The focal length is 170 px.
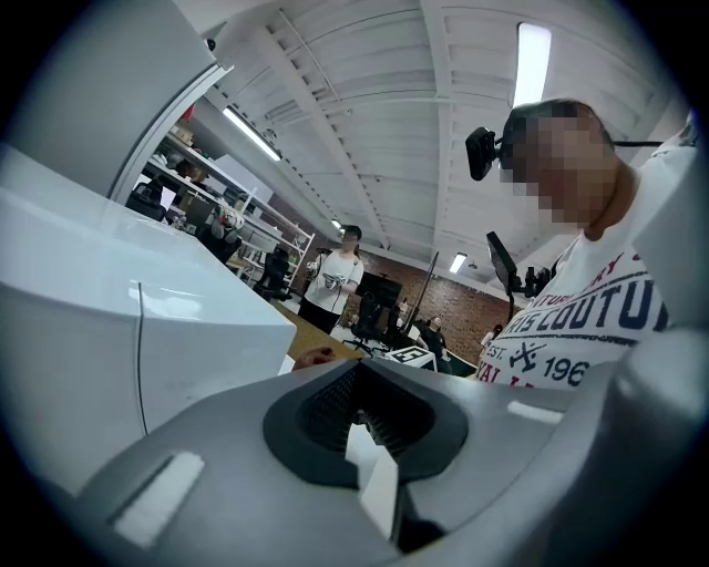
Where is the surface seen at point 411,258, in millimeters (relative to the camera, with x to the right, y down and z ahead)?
(1650, -638, 4746)

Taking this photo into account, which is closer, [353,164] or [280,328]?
[280,328]

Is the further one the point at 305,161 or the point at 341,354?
the point at 305,161

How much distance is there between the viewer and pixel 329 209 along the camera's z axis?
14.499 ft

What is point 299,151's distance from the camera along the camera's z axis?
2.535 m

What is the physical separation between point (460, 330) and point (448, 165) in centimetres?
408.1

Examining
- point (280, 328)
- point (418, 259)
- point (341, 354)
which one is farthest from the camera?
point (418, 259)

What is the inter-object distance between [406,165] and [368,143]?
61.4 cm

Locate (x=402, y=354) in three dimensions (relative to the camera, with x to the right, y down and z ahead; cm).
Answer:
(8.0, 12.6, 26.2)

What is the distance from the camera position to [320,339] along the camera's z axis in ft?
2.936

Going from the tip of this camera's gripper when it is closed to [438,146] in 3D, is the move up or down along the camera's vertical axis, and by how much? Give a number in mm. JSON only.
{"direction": "up", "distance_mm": 1632}

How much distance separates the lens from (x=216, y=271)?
0.135 m

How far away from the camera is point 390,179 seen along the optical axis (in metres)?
2.505

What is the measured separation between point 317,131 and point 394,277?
388.1 centimetres

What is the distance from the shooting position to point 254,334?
0.281 feet

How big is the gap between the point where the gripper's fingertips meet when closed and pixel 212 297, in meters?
0.107

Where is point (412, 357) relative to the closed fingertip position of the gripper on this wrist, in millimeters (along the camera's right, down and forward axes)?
(83, 69, 134)

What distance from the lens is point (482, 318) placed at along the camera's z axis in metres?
3.930

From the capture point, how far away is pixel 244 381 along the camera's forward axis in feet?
0.286

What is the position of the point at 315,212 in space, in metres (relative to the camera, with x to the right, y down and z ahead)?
(-1.116, -1.897, 4.382)

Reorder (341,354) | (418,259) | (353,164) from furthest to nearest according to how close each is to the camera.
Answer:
(418,259)
(353,164)
(341,354)

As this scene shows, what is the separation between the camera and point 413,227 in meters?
3.634

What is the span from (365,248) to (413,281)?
1813 mm

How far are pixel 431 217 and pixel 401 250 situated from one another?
1867 mm

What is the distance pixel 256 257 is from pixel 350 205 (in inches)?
96.34

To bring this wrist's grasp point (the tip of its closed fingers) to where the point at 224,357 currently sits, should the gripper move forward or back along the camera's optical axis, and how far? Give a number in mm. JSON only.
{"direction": "back", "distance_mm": 39}

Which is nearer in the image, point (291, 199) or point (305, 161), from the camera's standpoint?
point (305, 161)
